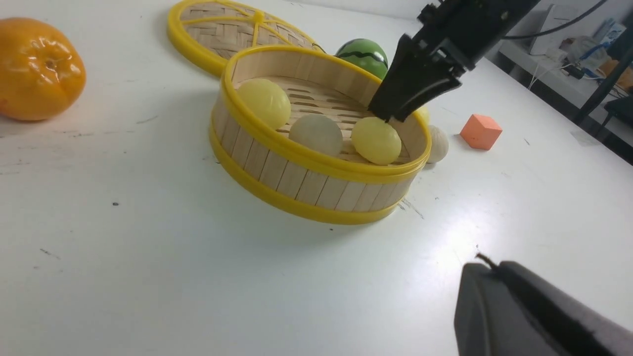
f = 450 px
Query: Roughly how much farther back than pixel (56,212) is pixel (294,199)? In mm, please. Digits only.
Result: 78
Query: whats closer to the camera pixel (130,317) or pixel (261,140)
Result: pixel (130,317)
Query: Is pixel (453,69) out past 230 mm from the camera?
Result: Yep
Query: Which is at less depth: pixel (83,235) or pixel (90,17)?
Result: pixel (83,235)
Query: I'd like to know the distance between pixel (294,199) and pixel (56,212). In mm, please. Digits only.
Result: 180
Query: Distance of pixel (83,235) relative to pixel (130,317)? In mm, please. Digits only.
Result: 72
